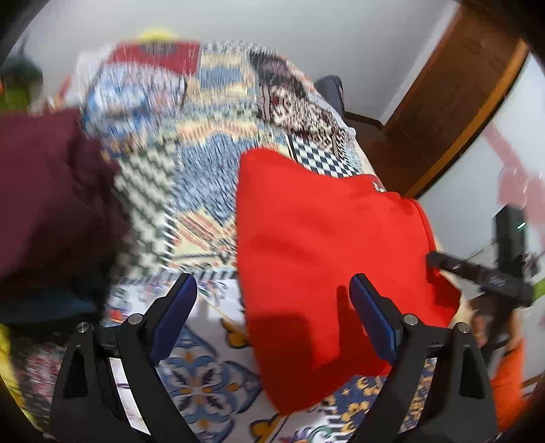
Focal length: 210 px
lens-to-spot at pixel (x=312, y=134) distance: 0.435 m
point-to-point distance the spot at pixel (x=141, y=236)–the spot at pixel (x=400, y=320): 0.232 m
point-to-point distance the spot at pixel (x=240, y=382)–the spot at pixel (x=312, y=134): 0.458 m
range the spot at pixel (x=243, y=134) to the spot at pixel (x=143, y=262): 0.209 m
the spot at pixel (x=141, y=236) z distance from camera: 0.192 m
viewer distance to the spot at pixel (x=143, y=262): 0.178 m
